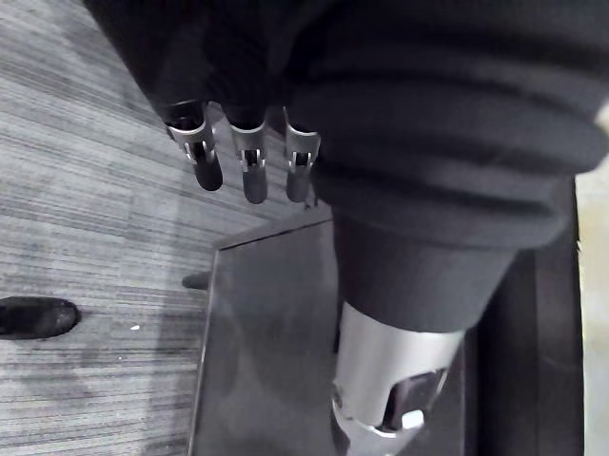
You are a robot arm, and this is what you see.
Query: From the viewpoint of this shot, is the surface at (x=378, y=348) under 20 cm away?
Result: Yes.
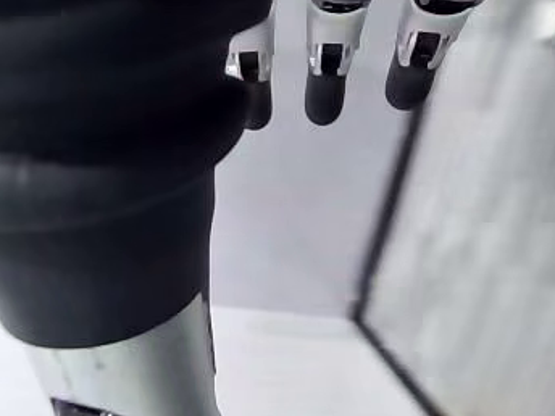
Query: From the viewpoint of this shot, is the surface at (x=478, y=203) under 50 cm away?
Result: No.
